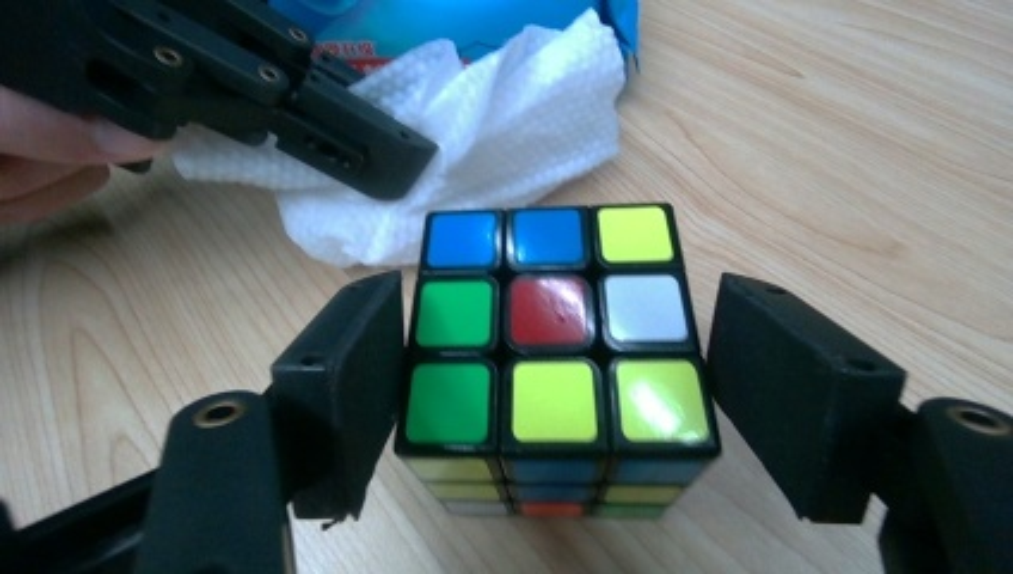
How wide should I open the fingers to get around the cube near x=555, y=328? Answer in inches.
The cube near x=555, y=328: about 1.8 in.

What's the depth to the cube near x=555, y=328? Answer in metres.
The camera is 0.086 m from the cube near x=555, y=328.

